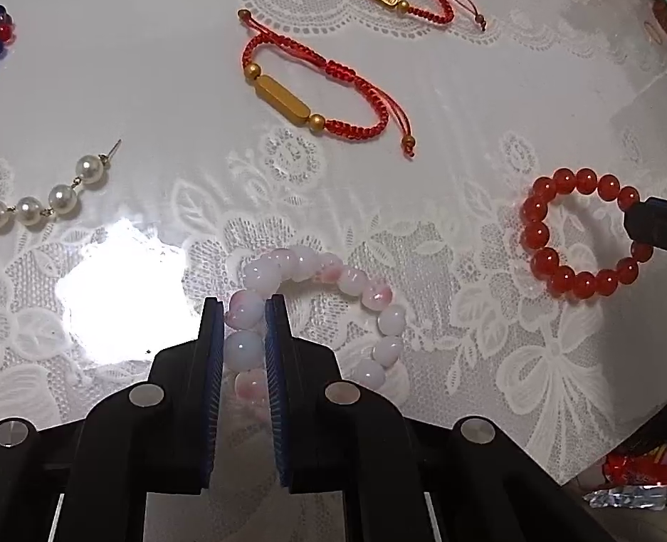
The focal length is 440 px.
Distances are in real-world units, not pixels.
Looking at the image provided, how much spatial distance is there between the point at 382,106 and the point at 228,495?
179mm

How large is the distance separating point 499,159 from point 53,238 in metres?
0.22

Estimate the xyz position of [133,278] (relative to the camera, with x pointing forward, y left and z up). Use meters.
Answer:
(0.153, 0.074, -0.004)

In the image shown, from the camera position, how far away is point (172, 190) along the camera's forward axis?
0.16 meters

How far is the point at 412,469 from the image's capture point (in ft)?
0.21

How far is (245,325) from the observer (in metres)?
0.15

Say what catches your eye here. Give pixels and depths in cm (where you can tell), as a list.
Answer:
- pink-and-white bead bracelet [360,287]
- pearl earring [63,199]: 14.3 cm
- lace tablecloth [139,41]

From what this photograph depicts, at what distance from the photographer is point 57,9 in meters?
0.17

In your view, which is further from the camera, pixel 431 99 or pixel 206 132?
pixel 431 99

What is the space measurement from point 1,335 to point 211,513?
0.346 ft

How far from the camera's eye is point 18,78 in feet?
0.50

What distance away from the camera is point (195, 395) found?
0.256 feet

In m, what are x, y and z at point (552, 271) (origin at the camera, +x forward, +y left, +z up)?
(0.198, -0.109, -0.004)

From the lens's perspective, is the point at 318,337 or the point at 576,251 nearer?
the point at 318,337

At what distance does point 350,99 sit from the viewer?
0.20 metres

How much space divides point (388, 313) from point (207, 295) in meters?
0.07

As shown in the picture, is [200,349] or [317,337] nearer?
[200,349]

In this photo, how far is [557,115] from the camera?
0.792ft
